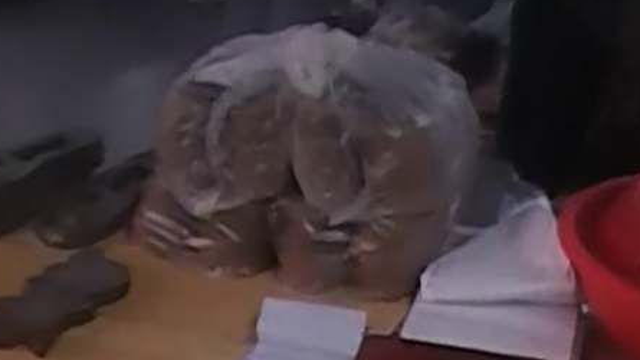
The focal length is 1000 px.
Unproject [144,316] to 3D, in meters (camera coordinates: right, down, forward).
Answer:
(-0.218, 0.169, 1.258)

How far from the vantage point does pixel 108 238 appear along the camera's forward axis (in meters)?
1.36

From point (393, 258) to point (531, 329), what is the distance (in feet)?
0.62

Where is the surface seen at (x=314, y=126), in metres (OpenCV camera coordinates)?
(-0.007, -0.065, 1.207)

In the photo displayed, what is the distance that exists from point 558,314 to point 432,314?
0.15 m

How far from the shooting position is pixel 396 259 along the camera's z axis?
1249 mm

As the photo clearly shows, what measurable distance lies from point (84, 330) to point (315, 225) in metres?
0.30

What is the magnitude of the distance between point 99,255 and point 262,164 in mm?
237

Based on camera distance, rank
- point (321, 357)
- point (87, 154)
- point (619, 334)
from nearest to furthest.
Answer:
point (321, 357), point (619, 334), point (87, 154)

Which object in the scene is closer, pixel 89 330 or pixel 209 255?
pixel 89 330

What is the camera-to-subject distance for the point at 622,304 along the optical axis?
3.944 feet

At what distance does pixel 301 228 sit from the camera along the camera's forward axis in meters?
1.25

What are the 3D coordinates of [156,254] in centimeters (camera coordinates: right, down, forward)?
(-21.4, 9.7, 131.5)

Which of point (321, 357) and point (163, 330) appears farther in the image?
point (163, 330)

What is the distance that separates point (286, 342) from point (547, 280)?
1.045 feet

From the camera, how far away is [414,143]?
1.23 metres

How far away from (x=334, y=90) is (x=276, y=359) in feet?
1.11

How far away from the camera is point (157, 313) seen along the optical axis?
125.6cm

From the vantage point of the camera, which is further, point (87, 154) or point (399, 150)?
point (87, 154)

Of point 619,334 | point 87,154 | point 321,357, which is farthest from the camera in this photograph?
point 87,154

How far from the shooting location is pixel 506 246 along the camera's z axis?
1.25 metres

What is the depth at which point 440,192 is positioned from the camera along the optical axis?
4.235 feet

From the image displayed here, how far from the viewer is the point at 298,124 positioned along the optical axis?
1.21 meters
